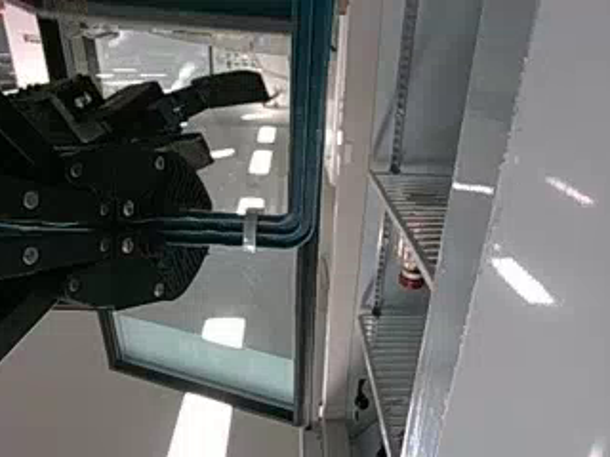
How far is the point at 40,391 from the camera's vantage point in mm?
1663

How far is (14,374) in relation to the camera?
5.408ft

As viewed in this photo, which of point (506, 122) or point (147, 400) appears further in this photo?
point (147, 400)

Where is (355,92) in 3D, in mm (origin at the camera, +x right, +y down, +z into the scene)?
(78, -210, 630)

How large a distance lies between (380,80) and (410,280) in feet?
1.008

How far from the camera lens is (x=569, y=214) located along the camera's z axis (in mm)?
153

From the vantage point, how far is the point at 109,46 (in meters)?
0.801

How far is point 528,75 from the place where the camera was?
0.134m

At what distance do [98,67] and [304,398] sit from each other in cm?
79.1

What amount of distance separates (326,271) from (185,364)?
47.5 cm

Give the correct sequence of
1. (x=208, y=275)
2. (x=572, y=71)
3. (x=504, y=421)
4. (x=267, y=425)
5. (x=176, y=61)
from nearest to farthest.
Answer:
(x=572, y=71) → (x=504, y=421) → (x=176, y=61) → (x=208, y=275) → (x=267, y=425)

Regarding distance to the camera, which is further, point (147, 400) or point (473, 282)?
point (147, 400)

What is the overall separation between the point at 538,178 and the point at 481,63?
0.171 ft

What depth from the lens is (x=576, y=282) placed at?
0.541 feet

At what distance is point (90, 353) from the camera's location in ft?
5.205

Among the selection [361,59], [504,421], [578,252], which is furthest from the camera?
[361,59]

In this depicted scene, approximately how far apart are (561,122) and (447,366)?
122 mm

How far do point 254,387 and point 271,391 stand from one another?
1.70 inches

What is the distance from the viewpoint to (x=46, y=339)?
62.45 inches

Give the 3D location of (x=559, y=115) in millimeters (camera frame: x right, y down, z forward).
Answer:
(90, -40, 139)

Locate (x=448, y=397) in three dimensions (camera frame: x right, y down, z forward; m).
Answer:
(0.070, 0.082, 0.196)

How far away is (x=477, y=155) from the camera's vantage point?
165mm

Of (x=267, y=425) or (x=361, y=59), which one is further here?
(x=267, y=425)
